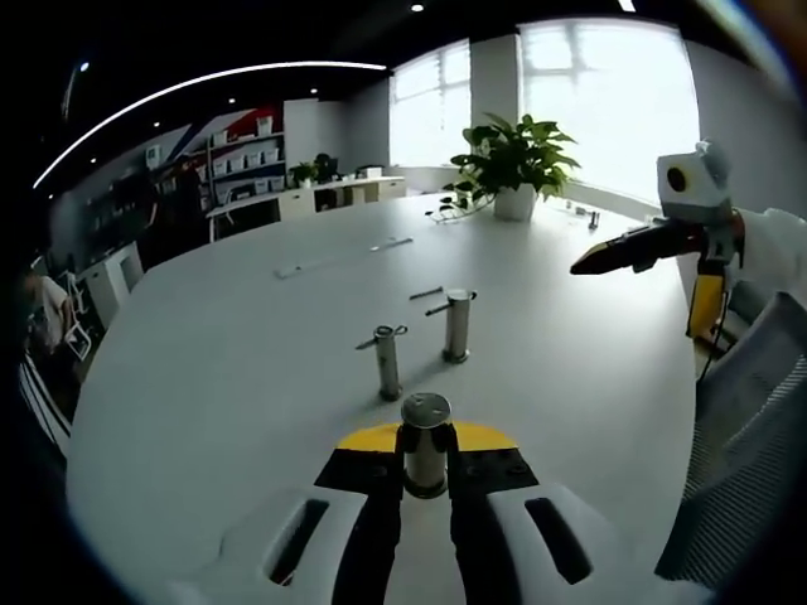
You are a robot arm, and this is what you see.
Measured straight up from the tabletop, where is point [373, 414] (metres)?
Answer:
0.000
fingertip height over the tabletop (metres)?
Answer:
0.058
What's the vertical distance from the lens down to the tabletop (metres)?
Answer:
0.168
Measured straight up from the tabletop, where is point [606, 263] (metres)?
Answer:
0.095
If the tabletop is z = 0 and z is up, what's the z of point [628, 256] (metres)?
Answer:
0.107
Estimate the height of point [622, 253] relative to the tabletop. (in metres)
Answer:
0.108
